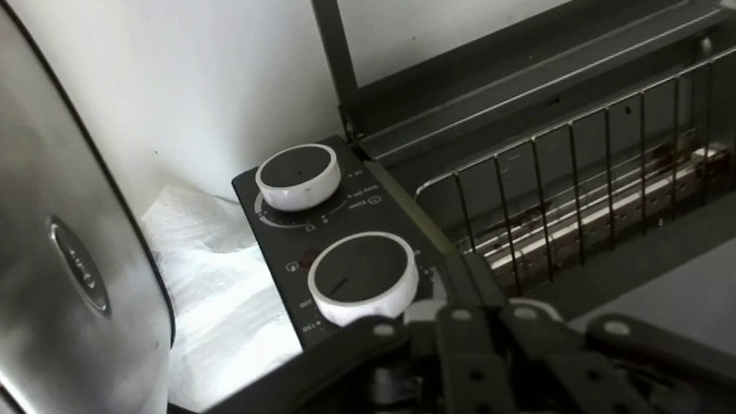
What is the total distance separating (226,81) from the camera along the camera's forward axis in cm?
30.9

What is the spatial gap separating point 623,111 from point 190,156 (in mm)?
253

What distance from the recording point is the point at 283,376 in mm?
103

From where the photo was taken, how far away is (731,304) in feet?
0.759

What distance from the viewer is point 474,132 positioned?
33.5cm

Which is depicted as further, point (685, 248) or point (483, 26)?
point (483, 26)

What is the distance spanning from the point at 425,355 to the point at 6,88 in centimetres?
19.4

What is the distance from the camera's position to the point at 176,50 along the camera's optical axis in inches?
11.50

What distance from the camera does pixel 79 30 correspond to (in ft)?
0.894

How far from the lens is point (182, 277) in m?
0.340

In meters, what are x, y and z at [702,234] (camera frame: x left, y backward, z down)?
(-0.130, -0.217, 0.011)

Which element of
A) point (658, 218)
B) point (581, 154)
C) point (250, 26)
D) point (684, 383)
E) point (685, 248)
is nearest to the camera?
point (684, 383)

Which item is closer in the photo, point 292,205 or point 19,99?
point 19,99

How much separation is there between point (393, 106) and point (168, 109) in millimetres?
126

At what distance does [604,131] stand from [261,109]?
200 millimetres

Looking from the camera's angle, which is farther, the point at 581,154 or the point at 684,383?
the point at 581,154

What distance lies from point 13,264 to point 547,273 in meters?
0.287

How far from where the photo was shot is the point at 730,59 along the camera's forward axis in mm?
363

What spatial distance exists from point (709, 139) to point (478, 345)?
0.381 metres

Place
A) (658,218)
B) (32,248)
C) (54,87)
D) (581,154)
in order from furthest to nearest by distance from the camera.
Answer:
(658,218) → (581,154) → (54,87) → (32,248)

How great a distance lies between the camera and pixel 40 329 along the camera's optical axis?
0.175 metres

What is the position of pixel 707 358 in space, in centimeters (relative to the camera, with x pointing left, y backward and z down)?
(-6.7, -10.8, 3.0)

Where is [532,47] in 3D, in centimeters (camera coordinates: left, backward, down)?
(-10.1, -34.8, -9.8)
